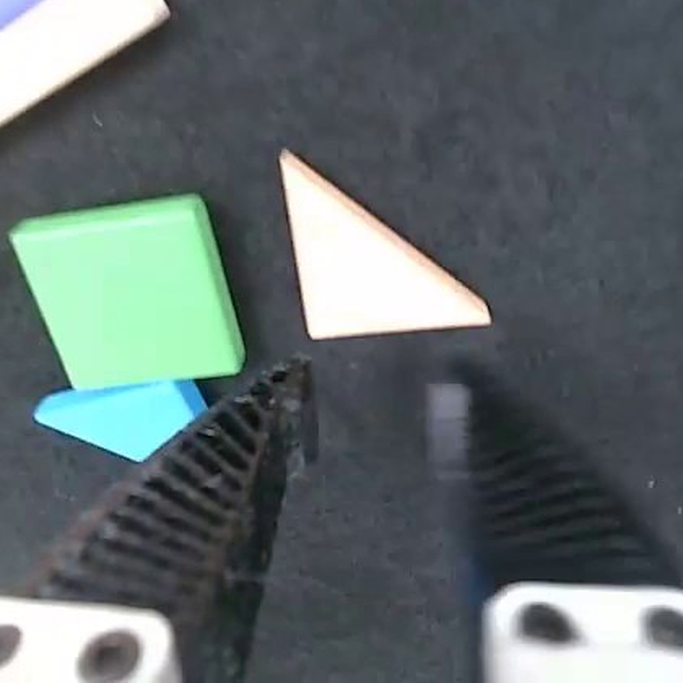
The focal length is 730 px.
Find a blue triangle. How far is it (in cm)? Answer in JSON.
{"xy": [130, 418], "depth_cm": 15.4}
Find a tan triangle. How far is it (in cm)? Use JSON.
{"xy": [366, 283], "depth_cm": 14.6}
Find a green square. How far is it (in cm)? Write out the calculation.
Location: (127, 283)
Opposite edges: (41, 310), (224, 281)
Size in pixels = sqrt((224 - 41)**2 + (310 - 281)**2) = 185 px
Actual size ~ 3.6 cm
Distance = focal length * actual size / size in pixels = 730 * 3.6 / 185 = 14.2 cm
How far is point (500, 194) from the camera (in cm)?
13.8
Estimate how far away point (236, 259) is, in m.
0.146
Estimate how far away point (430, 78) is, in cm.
12.9
